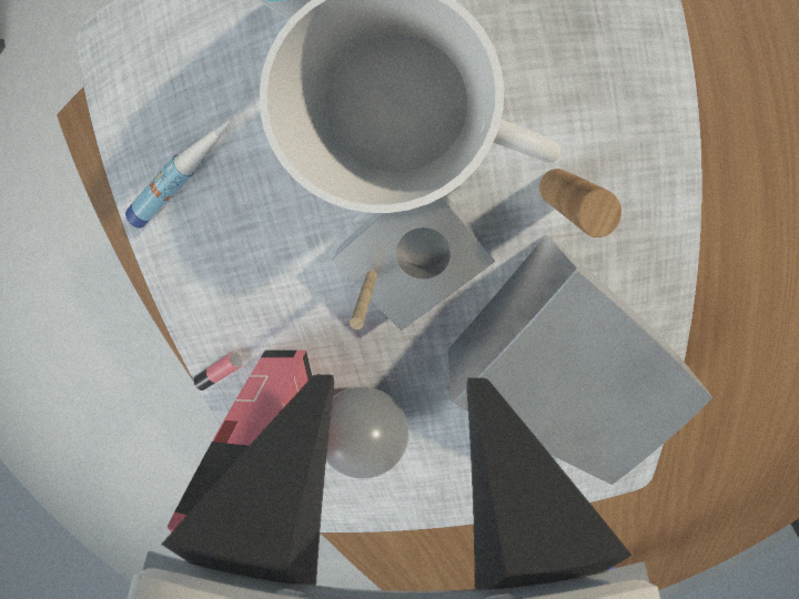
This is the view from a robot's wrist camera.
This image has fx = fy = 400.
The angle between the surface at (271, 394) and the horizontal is 90 deg.
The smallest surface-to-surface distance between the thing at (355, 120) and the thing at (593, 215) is 1.9 centimetres.
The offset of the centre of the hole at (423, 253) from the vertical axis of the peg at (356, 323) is 3.2 centimetres.
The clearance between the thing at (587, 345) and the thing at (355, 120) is 5.4 centimetres.
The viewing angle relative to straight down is 27 deg.
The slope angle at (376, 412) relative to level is 75 deg.
